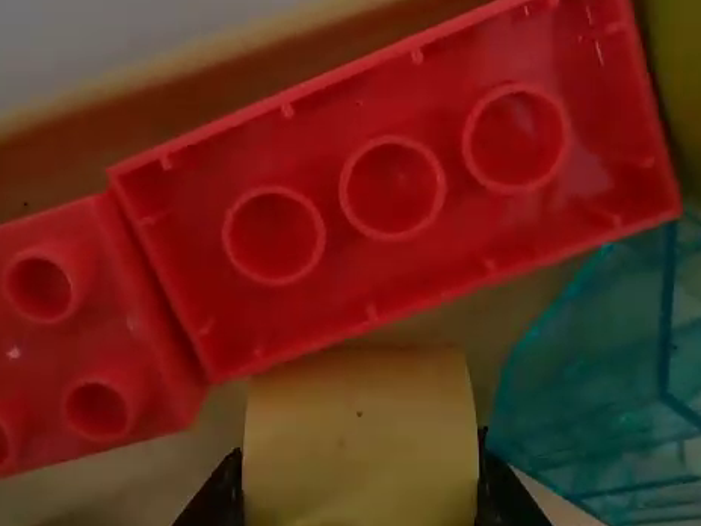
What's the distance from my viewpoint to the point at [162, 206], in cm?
approximately 7.6 cm
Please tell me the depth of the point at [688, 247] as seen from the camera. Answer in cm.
approximately 8.7 cm
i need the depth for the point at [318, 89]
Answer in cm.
approximately 7.3 cm
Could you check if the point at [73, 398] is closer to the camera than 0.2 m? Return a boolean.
true
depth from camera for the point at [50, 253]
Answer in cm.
approximately 6.6 cm
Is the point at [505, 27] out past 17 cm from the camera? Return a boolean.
false
